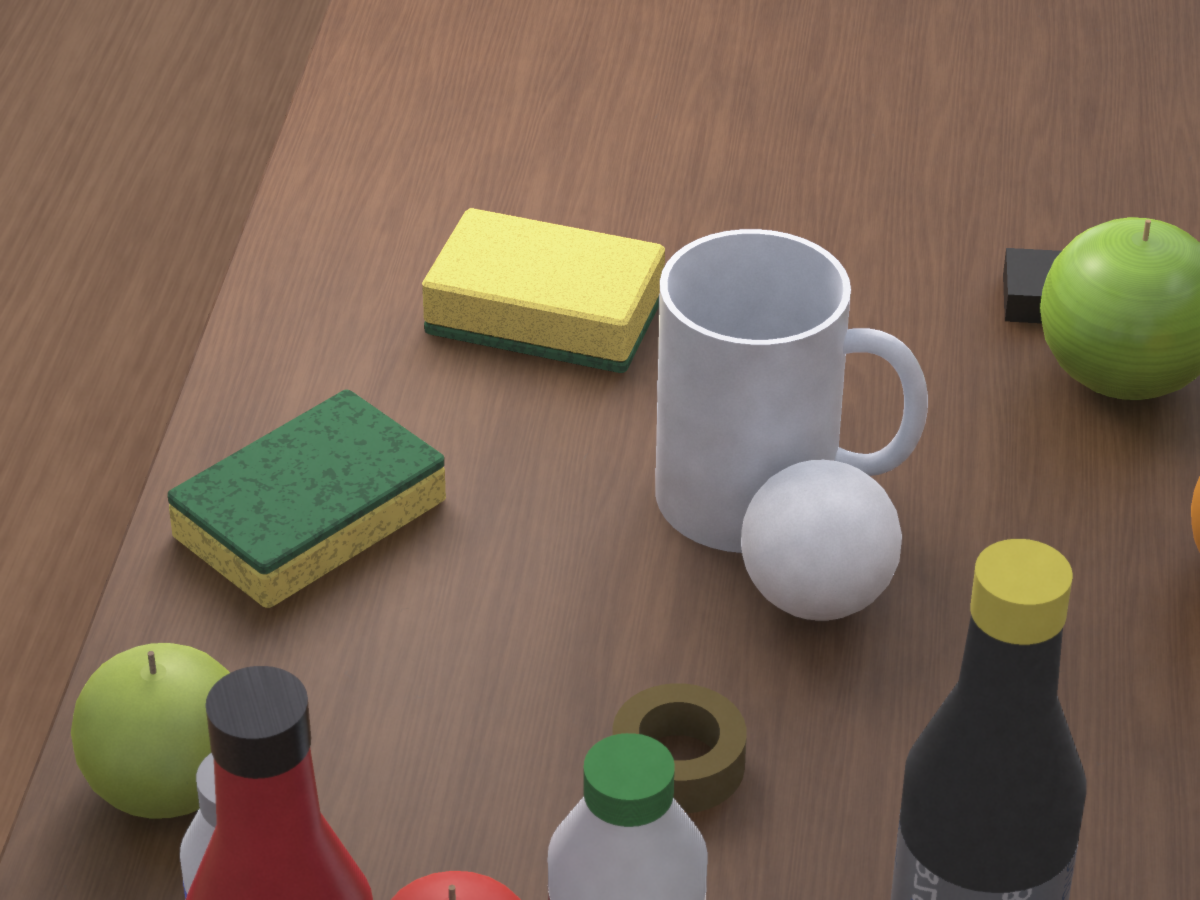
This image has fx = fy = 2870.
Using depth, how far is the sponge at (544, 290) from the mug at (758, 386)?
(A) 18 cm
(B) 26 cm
A
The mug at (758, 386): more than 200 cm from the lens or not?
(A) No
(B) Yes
A
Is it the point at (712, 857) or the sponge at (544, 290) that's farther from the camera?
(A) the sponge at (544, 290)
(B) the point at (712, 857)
A
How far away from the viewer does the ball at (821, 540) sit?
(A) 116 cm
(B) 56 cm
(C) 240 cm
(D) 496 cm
A
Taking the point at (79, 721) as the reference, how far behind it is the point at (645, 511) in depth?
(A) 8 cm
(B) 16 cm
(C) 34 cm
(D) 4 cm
B
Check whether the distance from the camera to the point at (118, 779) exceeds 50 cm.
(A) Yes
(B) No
A
